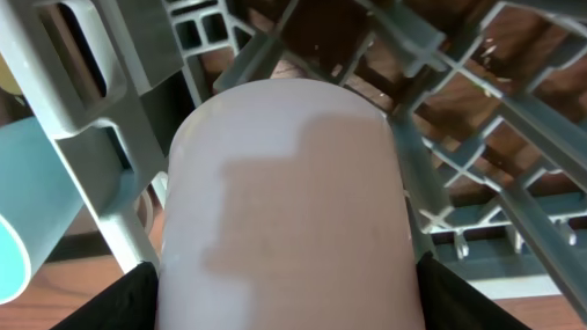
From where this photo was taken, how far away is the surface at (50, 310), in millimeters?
Roughly 315 mm.
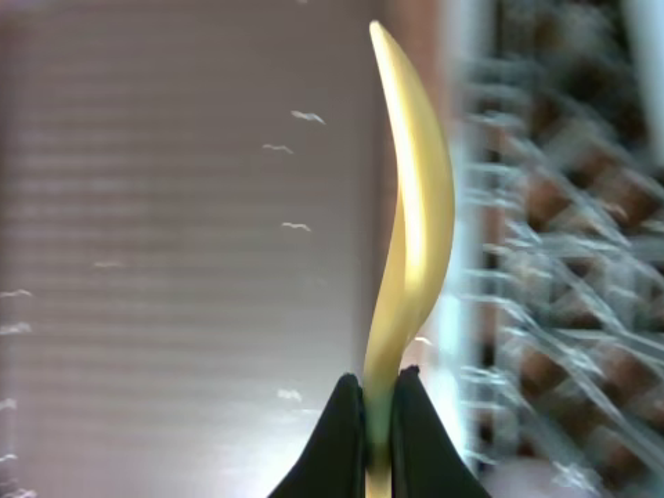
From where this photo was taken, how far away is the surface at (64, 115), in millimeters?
Roughly 351 mm.
